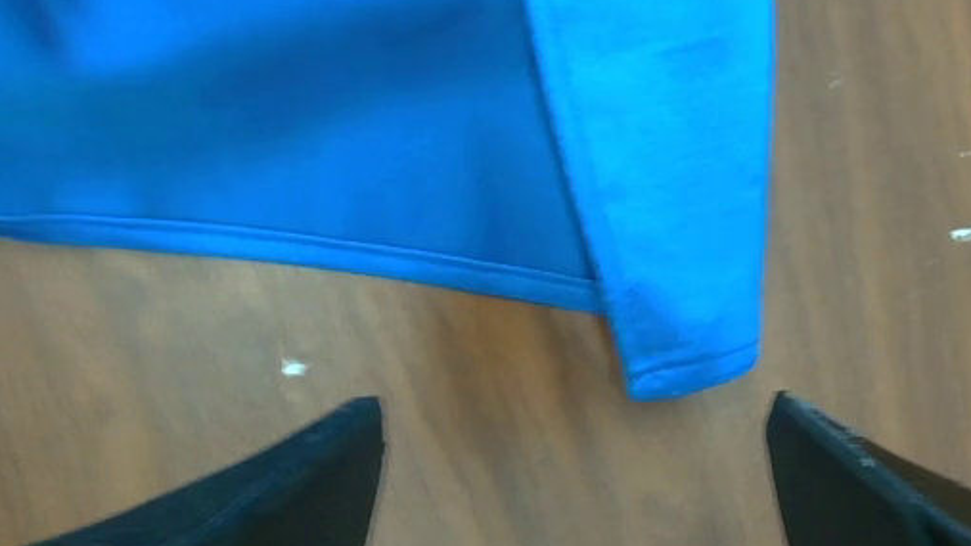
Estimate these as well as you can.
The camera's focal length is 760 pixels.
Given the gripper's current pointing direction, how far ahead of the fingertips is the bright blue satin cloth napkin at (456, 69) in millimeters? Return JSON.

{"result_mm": 86}

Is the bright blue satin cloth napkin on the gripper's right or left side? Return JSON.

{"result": "left"}

